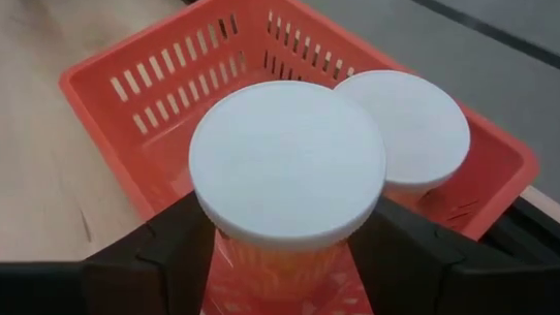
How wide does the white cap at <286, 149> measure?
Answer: 1.6 inches
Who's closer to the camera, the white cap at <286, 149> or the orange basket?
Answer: the white cap
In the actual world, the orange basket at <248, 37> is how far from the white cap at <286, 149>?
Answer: 5.3 inches
